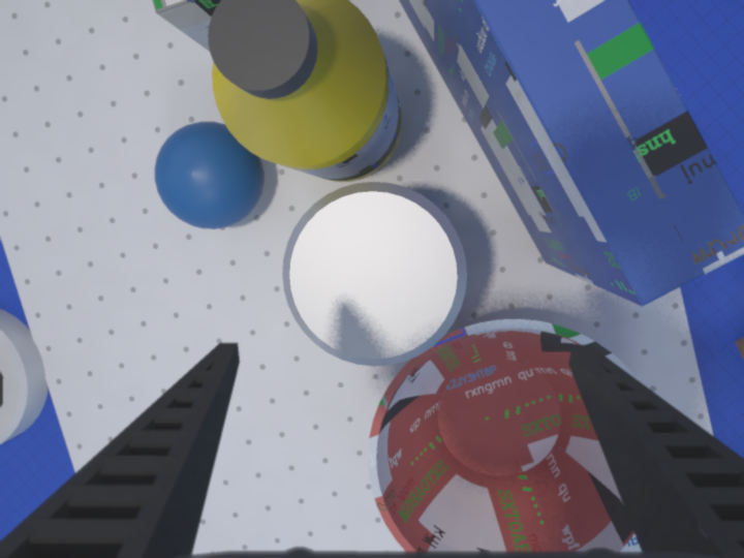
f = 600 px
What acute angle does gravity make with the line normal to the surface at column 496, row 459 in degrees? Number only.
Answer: 0
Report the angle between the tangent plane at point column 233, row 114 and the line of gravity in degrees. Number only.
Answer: 31
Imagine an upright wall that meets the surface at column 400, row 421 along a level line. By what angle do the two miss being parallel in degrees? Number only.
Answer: 25
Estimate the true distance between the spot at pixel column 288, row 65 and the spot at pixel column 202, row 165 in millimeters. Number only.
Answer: 133
